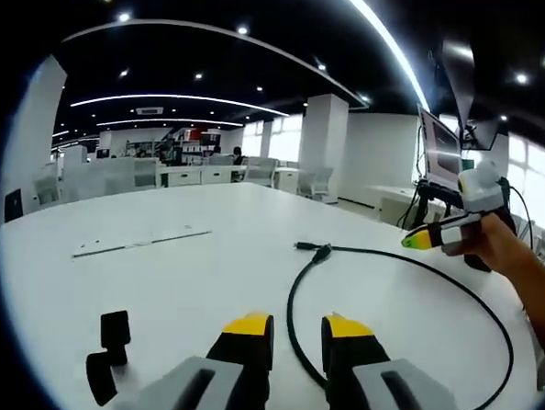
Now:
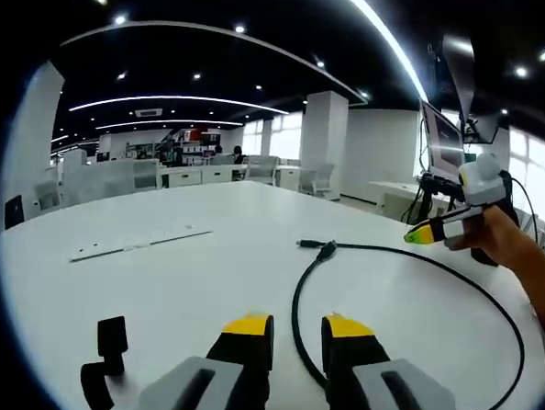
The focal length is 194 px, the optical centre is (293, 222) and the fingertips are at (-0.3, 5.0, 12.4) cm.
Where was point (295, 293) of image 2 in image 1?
[290, 294]
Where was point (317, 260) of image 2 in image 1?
[313, 262]
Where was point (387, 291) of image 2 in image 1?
[381, 294]
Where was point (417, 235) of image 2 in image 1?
[414, 240]
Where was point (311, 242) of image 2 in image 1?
[307, 244]
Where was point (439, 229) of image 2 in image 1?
[437, 235]
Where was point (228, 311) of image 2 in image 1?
[227, 311]
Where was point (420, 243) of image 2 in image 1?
[418, 248]
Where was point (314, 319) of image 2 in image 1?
[309, 319]
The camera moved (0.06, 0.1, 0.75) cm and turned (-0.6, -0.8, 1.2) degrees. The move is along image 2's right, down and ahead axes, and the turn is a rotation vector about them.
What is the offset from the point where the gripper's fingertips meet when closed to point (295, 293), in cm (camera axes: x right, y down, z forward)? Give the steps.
Same point in image 1: (290, 294)
Lens distortion: small
With the camera's turn undone = (290, 294) rotated by (0.6, 0.8, -1.2) degrees = (294, 292)
Disparity in x = 294 - 295 = -1 px, too small to triangulate
Depth: about 19.4 cm
Right of the camera: about 0.2 cm
Down from the camera: about 7.4 cm
Offset = (right, down, depth) - fingertips = (0.2, 7.4, 19.4) - (-0.3, 5.0, 12.4) = (0.5, 2.4, 7.0) cm
Would the fingertips close on that exact spot? no
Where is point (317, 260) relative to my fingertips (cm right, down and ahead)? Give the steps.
Same point in image 1: (313, 262)
Lens distortion: small
With the camera's turn undone = (313, 262) rotated by (0.6, 0.8, -1.2) degrees = (317, 259)
Disparity in y = 259 - 260 = -1 px, too small to triangulate
Depth: about 26.6 cm
Right of the camera = (x - centre x) * depth / focal length = (317 - 293) * 26.6 / 194 = 3.3 cm
Down from the camera = (y - centre y) * depth / focal length = (260 - 222) * 26.6 / 194 = 5.2 cm
Offset = (right, down, depth) - fingertips = (3.3, 5.2, 26.6) - (-0.3, 5.0, 12.4) = (3.6, 0.2, 14.2) cm
Would the fingertips close on that exact spot? no
